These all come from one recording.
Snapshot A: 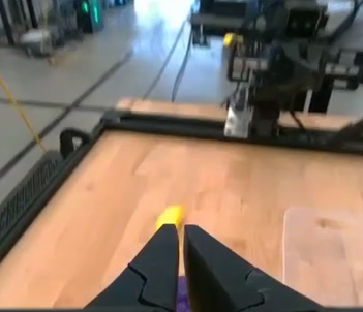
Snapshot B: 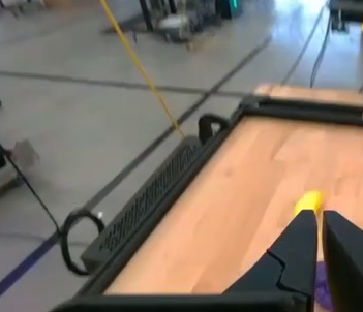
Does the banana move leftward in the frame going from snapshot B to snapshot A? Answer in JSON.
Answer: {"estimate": "yes"}
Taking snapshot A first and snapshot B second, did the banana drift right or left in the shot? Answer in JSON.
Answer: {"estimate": "right"}
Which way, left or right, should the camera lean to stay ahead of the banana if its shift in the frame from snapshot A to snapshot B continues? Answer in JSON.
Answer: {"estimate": "right"}
